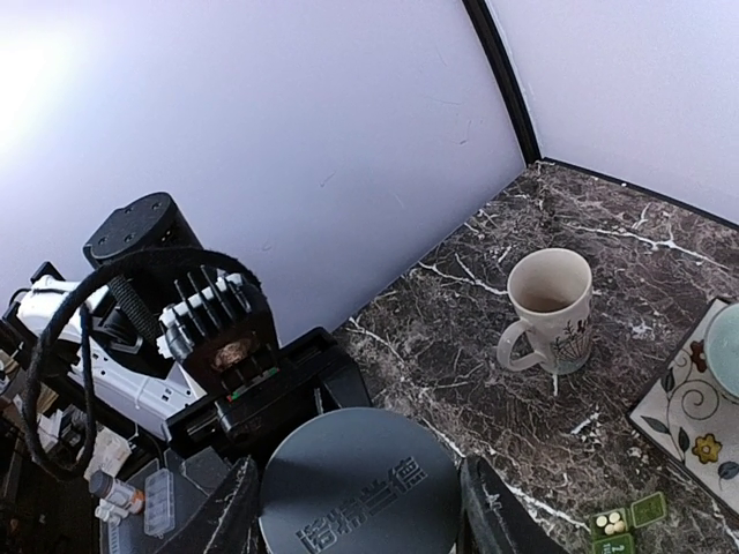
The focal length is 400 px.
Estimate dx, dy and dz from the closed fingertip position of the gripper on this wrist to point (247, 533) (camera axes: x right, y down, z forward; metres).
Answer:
(-0.027, 0.008, -0.016)

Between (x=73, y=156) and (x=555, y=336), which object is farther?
(x=73, y=156)

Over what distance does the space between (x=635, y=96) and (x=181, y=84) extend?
2.248 ft

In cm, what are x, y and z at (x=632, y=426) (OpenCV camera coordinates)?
(29.2, 15.8, 33.3)

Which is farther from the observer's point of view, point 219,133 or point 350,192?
point 350,192

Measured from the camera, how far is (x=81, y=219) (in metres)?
0.492

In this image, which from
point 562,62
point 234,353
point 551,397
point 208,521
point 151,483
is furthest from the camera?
point 151,483

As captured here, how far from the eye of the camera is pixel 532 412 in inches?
16.66

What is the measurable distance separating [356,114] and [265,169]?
0.574 feet

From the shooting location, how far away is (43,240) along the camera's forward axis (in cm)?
47.3

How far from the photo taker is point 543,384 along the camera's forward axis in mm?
440

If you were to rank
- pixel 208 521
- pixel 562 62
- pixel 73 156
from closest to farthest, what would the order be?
pixel 208 521, pixel 73 156, pixel 562 62

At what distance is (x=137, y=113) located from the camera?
1.552ft

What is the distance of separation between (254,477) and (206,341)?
0.045 meters

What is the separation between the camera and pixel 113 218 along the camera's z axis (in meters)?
0.205

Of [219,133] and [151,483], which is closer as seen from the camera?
[219,133]

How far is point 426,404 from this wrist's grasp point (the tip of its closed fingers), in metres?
0.440

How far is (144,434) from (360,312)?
0.495 m

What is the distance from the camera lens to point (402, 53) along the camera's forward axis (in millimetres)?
602

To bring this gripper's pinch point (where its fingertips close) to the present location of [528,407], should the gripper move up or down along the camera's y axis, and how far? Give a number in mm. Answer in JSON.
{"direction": "down", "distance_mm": 105}

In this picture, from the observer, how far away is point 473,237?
27.09 inches

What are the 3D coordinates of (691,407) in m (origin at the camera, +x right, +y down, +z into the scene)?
(0.359, 0.141, 0.307)

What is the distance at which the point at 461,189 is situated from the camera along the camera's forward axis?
2.518 ft

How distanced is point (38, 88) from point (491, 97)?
79.3 centimetres

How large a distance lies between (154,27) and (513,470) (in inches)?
28.93

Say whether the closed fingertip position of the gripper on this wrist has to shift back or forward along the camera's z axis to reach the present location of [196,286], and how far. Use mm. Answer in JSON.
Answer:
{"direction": "forward", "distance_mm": 26}

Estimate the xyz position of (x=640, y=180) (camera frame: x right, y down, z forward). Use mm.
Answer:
(502, -174, 569)
